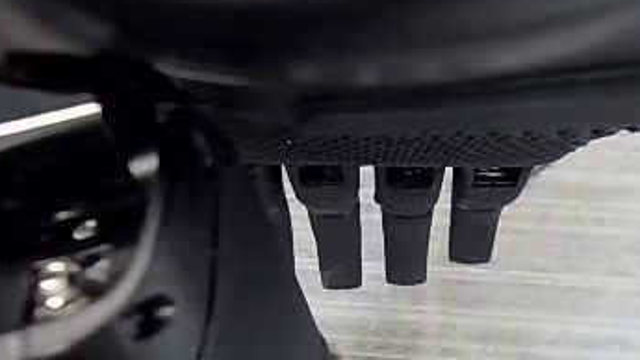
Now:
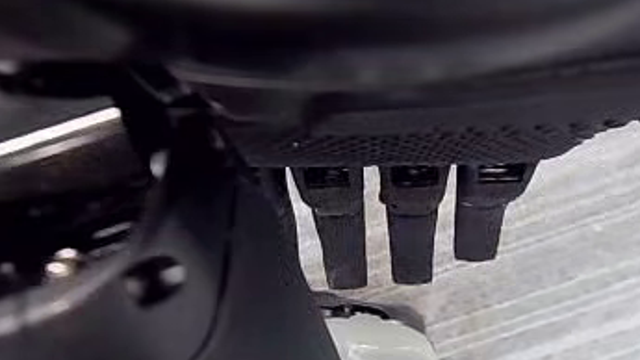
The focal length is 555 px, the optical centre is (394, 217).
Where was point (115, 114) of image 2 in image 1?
moved
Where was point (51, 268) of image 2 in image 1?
moved
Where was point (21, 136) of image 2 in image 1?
moved
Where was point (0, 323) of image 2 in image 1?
moved
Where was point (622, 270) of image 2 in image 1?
out of view
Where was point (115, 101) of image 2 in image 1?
on the gripper
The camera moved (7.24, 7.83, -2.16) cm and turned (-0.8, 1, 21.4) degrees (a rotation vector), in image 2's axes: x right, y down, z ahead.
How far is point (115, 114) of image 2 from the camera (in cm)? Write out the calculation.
Match in image 1: it moved, so can't triangulate
Depth by eye ≈ 5.5 cm
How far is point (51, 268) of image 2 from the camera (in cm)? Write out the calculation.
Match in image 1: it moved, so can't triangulate
Depth by eye ≈ 5.6 cm
